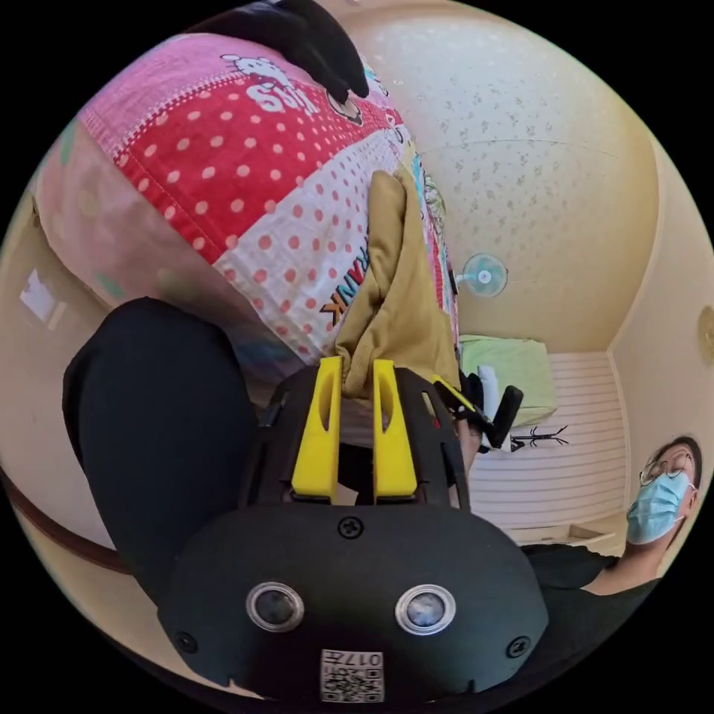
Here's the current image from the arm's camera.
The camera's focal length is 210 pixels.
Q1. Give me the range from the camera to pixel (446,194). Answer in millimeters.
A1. about 1206mm

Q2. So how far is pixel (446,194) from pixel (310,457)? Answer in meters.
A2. about 1.881m

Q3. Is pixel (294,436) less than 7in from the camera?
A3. yes

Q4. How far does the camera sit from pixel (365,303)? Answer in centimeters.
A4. about 19.1cm

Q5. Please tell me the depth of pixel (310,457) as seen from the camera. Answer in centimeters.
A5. about 7.0cm

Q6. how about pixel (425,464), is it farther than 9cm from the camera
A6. no

